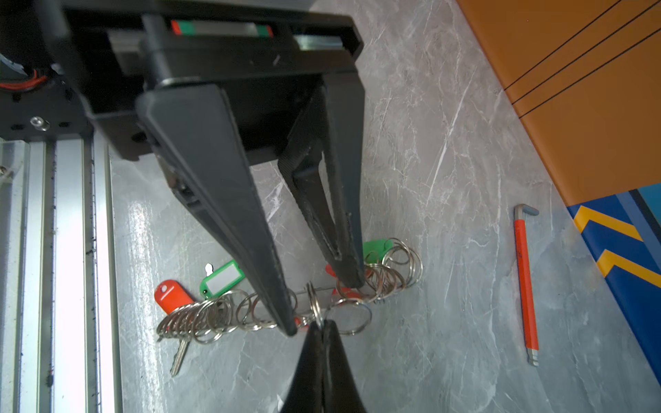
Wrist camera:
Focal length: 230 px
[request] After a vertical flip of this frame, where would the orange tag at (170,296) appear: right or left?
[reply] left
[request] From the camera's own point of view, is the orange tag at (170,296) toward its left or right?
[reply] left
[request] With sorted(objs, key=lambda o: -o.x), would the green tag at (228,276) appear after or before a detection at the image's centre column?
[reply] after
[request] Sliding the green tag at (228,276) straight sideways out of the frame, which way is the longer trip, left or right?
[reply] right
